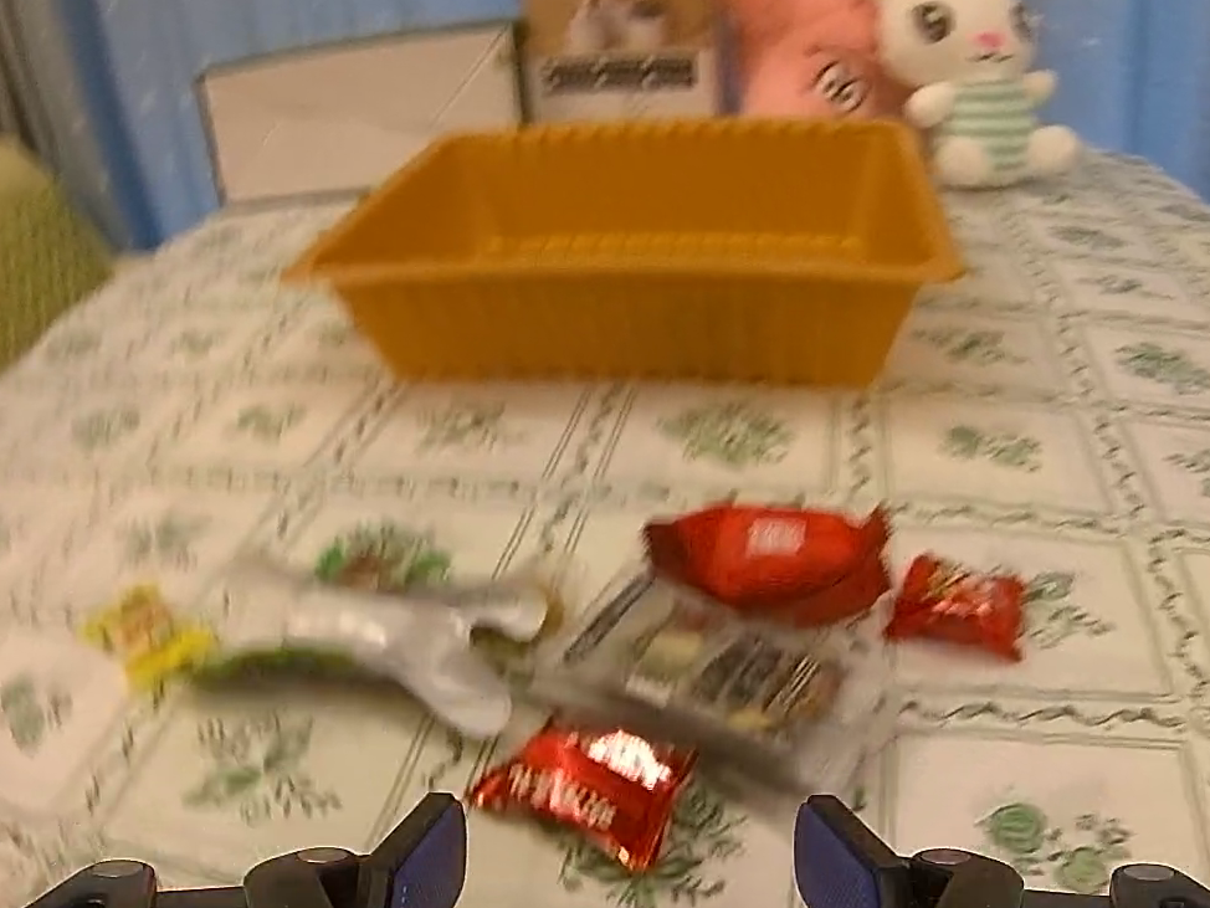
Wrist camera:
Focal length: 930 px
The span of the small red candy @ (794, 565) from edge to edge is 2.8 cm.
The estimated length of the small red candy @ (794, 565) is 6.3 cm.
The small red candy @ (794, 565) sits 23.5 cm from the camera.
